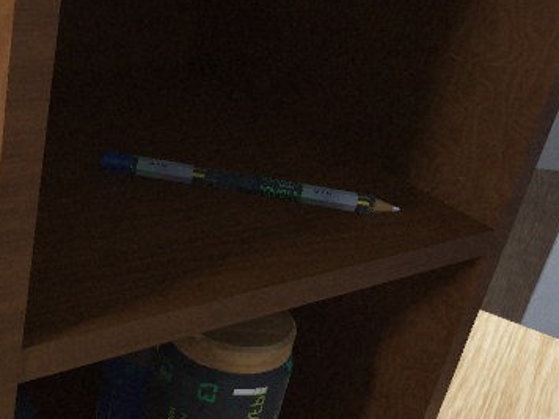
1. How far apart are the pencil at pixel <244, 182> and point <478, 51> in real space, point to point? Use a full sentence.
From the pencil at pixel <244, 182> to point <478, 51> it is 0.13 meters.
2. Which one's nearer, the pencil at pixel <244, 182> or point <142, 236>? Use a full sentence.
The pencil at pixel <244, 182> and point <142, 236> differ in depth, and the closer of them is point <142, 236>.
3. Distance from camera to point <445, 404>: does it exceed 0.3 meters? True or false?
true
